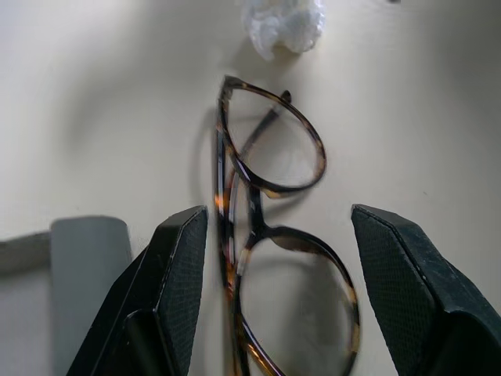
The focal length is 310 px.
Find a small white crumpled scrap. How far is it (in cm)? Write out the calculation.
Location: (282, 23)
Opposite edges: (245, 30), (322, 30)
Apparent span = 322 - 245 = 77 px
Physical span ~ 4.1 cm
Distance from the camera = focal length * physical span / apparent span = 310 * 4.1 / 77 = 16.5 cm
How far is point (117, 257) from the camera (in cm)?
8.8
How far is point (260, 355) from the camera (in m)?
0.105
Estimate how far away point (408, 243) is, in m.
0.071
